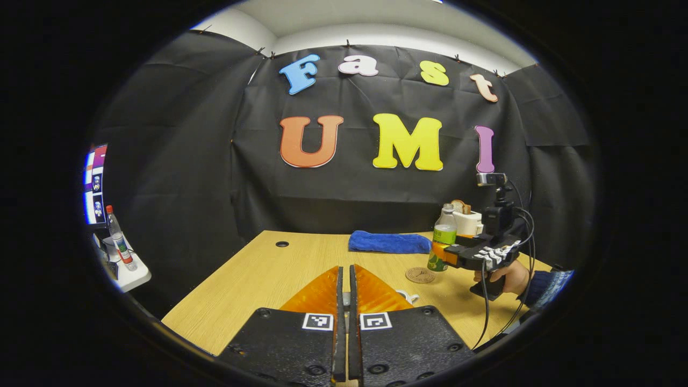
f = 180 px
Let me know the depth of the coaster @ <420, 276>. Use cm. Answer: That's 39.1 cm.
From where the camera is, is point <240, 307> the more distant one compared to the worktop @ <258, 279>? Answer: No.
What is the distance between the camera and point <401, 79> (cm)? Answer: I'd say 66.7 cm.
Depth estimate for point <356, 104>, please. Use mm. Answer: Roughly 705 mm from the viewpoint.
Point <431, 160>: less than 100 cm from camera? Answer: Yes.
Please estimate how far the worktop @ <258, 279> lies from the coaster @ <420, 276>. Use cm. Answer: The distance is about 43.3 cm.
